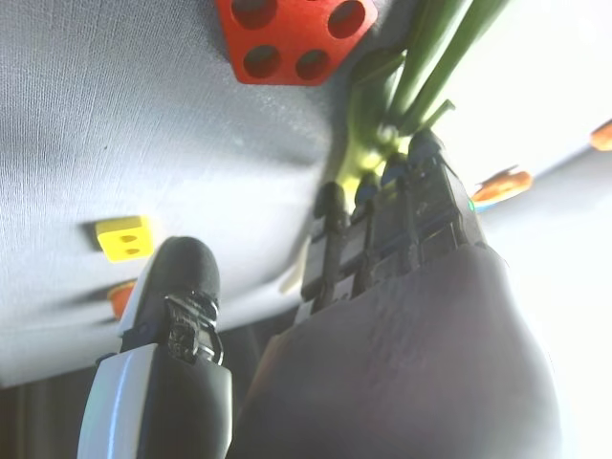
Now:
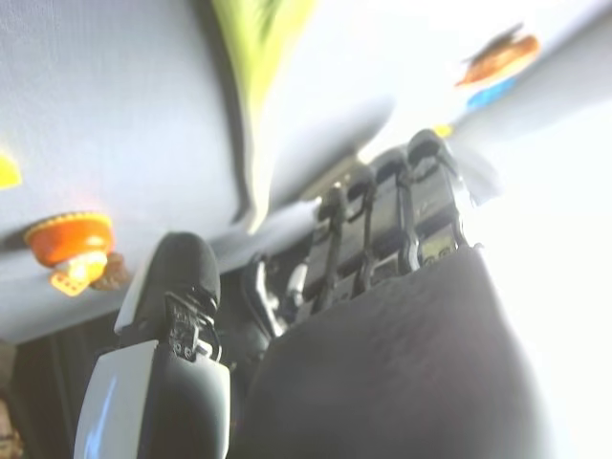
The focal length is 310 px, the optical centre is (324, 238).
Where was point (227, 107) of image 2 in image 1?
[309, 211]
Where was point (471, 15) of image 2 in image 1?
[486, 161]
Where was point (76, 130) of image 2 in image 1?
[207, 221]
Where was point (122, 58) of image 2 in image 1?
[269, 184]
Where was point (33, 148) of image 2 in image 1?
[172, 231]
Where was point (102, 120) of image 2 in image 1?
[228, 216]
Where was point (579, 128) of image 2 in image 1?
[558, 239]
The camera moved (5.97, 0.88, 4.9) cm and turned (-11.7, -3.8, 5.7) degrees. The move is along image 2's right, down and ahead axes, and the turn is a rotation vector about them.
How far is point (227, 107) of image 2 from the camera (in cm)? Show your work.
Same point in image 1: (309, 211)
Lens distortion: small
Without the rotation = (309, 211) rotated by (11.7, 3.8, -5.7) degrees = (323, 146)
Shift in x = 323 - 227 = 96 px
Pixels from centre = 323 - 324 = -1 px
Depth = (focal length * move right - pixels from centre * move ahead) / shift = (310 * 5.97 - (-1) * 4.9) / 96 = (1850.7 - (-4.9)) / 96 = 1855.6 / 96 = 19.3 cm
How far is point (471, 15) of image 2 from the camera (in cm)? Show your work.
Same point in image 1: (486, 161)
Lens distortion: small
Without the rotation = (486, 161) rotated by (11.7, 3.8, -5.7) degrees = (515, 65)
Shift in y = 65 - 15 = 50 px
Pixels from centre = 65 - 238 = -173 px
Depth = (focal length * move down - pixels from centre * move ahead) / shift = (310 * 0.88 - (-173) * 4.9) / 50 = (272.8 - (-847.7)) / 50 = 1120.5 / 50 = 22.4 cm
